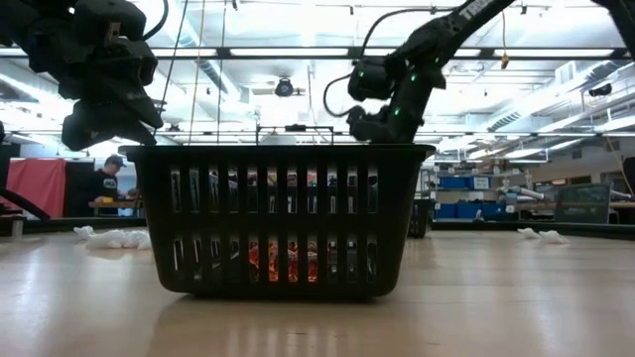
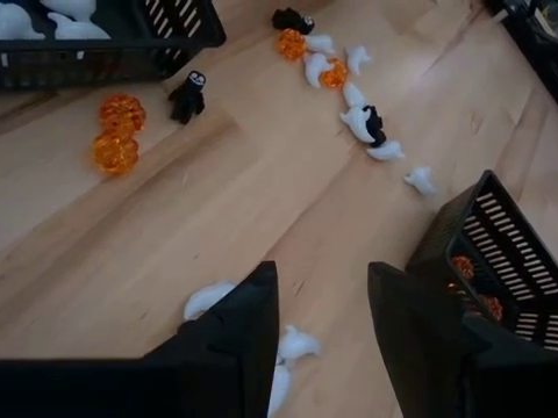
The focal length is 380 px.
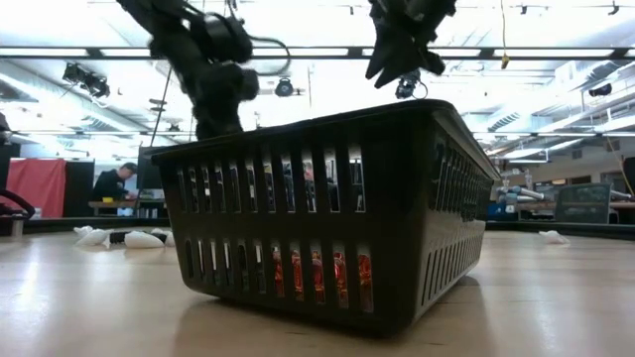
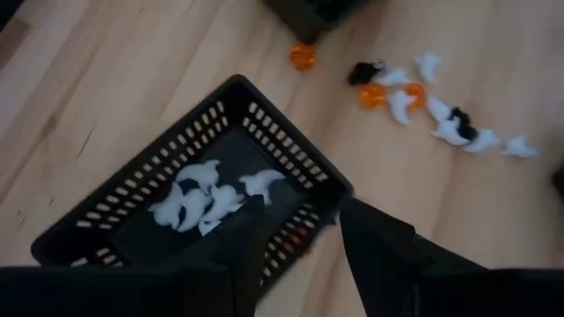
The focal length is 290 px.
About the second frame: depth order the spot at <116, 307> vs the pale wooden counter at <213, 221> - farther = pale wooden counter at <213, 221>
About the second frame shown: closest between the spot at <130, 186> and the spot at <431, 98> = spot at <130, 186>
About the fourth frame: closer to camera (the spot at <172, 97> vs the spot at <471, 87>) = spot at <172, 97>
